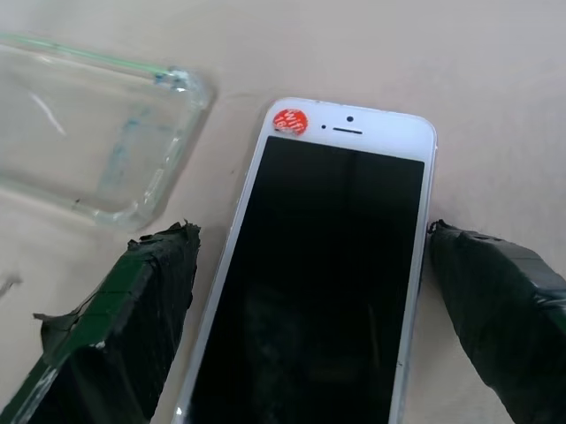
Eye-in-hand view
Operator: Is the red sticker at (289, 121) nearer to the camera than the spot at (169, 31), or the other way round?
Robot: The red sticker at (289, 121).
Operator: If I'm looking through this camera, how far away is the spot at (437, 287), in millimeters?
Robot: 96 mm.
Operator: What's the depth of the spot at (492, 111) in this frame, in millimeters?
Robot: 115 mm.
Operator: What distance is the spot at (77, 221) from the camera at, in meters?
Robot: 0.116 m.
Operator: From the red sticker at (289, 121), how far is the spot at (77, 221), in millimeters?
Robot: 78 mm.
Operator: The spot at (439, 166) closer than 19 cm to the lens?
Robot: Yes.
